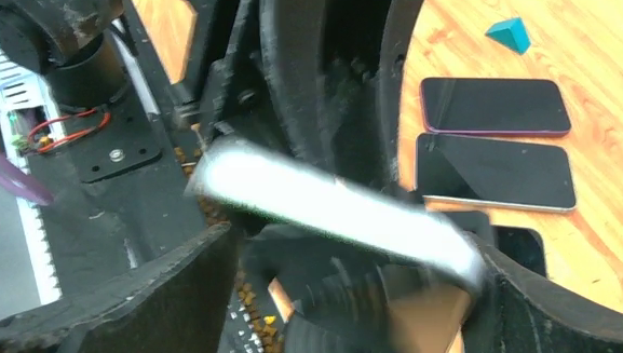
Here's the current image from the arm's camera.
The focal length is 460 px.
Need depth of the spot at [560, 76] from the camera. A rough figure will do. about 48cm
Straight-line distance, the spot at [486, 98] to the spot at [42, 212]? A rough figure will do. about 41cm
Please tell me whether the spot at [41, 43] or the spot at [403, 3] is farther from the camera. the spot at [41, 43]
What distance is the spot at [215, 267] from the camera at? A rough figure will do. about 12cm
